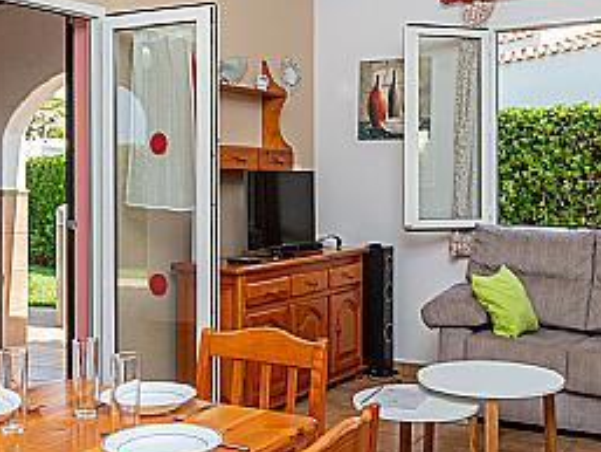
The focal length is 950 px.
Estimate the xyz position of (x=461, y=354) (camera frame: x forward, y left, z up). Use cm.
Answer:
(516, -88, -70)

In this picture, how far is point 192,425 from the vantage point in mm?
2194

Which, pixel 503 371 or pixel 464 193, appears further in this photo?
pixel 464 193

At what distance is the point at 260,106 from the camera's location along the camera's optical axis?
20.4 feet

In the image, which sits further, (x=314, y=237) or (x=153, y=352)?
(x=314, y=237)

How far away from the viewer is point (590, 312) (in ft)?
17.3

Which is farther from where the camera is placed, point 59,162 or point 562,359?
point 59,162

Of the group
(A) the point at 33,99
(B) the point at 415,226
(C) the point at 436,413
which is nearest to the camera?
(C) the point at 436,413

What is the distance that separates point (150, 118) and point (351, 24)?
2.24 meters

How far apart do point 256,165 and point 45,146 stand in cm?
582

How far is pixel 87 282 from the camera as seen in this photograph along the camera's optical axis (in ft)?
16.1

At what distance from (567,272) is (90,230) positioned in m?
2.69

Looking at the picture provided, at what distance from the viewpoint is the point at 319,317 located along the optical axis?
576 centimetres

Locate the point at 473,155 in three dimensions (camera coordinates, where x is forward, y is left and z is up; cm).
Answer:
(608, -111, 45)

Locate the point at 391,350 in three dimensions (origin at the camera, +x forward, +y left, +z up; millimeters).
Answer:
(6364, -615, -830)

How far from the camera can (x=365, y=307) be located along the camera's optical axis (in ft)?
20.6

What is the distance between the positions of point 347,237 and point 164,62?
2.34m

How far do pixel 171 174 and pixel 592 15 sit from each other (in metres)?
2.78

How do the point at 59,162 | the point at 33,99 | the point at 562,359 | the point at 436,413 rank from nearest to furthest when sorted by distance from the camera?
the point at 436,413 < the point at 562,359 < the point at 33,99 < the point at 59,162

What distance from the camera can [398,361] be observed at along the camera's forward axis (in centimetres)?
653

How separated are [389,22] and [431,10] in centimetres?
31

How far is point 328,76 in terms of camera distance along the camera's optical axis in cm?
676

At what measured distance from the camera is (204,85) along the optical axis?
4714 mm
